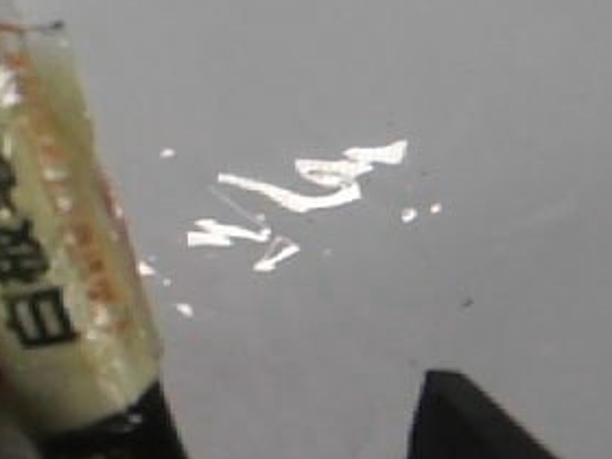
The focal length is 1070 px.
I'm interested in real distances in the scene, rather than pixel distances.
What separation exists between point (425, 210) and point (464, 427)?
0.09 meters

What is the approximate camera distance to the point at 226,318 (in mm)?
166

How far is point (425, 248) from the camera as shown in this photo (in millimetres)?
191

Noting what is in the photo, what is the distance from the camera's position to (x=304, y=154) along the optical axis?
0.571ft

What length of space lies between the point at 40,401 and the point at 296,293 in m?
0.07

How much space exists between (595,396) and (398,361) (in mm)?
53

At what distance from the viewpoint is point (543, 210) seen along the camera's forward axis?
8.26 inches

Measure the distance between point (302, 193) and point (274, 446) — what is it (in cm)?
4.0

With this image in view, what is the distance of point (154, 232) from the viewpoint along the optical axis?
0.513ft

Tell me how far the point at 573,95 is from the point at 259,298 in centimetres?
8.3

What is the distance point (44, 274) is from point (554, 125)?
13.3cm

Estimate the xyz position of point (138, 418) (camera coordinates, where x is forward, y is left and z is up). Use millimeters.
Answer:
(110, 17, -19)

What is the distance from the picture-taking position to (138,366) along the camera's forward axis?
0.11 meters

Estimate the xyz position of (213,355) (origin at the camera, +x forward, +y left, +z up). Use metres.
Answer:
(0.165, 0.014, -0.019)

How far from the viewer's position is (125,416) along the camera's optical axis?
0.11m

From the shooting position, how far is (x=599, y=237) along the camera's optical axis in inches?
8.69

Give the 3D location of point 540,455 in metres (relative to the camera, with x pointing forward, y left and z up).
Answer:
(0.098, -0.020, -0.019)

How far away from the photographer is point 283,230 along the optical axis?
6.77 inches
